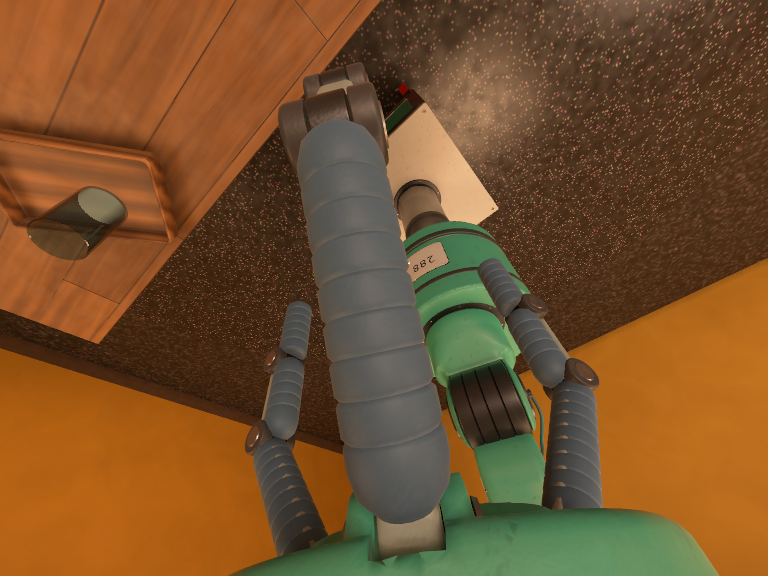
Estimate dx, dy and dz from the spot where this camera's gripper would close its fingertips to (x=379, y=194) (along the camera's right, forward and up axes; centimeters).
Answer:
(0.1, -12.5, -1.1)

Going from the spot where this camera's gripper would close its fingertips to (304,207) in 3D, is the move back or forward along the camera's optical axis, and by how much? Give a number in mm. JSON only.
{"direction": "back", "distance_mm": 122}

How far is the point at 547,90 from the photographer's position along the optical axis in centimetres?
131.9

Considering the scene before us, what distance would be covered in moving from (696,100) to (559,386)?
2.063 metres

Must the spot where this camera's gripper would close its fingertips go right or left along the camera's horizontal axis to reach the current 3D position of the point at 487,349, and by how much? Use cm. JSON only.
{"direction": "right", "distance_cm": 20.5}

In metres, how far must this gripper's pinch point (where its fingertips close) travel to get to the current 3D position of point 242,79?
0.518

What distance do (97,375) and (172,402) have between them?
1.727 ft

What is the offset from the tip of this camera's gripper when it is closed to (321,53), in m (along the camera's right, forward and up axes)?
(-0.099, 0.322, 0.353)

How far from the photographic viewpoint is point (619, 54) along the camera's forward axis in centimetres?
125.6

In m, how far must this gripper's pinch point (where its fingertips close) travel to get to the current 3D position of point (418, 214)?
0.903

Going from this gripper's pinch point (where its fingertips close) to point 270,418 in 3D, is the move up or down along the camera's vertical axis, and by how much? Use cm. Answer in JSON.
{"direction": "down", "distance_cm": 8.6}

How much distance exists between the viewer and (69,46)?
1.518 ft

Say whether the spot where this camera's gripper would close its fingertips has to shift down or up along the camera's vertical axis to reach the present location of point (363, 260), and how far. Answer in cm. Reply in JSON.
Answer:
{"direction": "down", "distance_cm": 2.2}

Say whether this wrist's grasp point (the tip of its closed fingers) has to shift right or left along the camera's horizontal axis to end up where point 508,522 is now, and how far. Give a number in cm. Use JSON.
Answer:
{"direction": "right", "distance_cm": 1.7}

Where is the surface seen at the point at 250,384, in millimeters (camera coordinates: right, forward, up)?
(-1113, 2558, -805)

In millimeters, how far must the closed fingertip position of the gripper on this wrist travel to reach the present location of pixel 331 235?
129

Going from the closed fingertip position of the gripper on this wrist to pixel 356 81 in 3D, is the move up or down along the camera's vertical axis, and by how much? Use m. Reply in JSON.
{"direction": "up", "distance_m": 0.031}

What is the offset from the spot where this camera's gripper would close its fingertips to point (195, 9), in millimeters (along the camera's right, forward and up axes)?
(-274, 275, 381)

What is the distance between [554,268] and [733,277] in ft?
4.564

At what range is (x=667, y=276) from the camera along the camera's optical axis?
7.077ft
